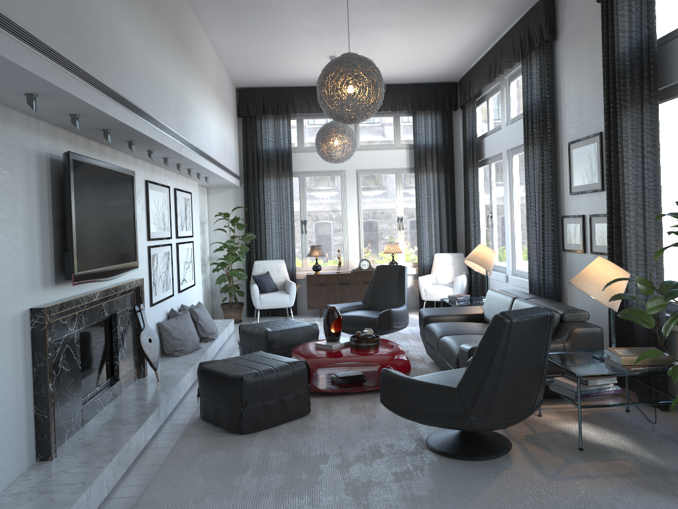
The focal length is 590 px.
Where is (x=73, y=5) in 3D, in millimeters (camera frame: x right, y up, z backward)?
(-1189, 1009, -2630)

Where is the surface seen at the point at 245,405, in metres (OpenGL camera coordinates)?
(-0.58, -1.08, -3.61)

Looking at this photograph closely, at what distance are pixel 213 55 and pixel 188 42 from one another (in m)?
1.40

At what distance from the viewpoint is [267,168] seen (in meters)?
8.45

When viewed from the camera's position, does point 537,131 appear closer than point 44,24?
No

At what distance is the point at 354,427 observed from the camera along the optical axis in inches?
144

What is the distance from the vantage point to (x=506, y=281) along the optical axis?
7.02m

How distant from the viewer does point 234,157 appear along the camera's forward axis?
8016mm

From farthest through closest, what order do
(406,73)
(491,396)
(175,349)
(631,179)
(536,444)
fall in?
(406,73), (175,349), (631,179), (536,444), (491,396)

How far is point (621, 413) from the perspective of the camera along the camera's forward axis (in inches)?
148

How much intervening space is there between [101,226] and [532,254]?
13.3 feet

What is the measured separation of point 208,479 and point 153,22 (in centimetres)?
293

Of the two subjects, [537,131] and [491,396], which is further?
[537,131]

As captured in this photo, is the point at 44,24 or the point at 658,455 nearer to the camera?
the point at 44,24

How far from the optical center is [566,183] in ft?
17.4

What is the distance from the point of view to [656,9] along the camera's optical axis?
3949 mm

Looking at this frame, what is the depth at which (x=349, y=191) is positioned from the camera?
8613 mm

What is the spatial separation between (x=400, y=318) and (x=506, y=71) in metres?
3.19

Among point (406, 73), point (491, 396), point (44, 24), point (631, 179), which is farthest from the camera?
point (406, 73)

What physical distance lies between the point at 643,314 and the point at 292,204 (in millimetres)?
6064

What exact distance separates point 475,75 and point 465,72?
0.54 m

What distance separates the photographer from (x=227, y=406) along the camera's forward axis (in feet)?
12.0

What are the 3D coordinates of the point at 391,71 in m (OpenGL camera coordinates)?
(0.71, 2.13, -7.87)
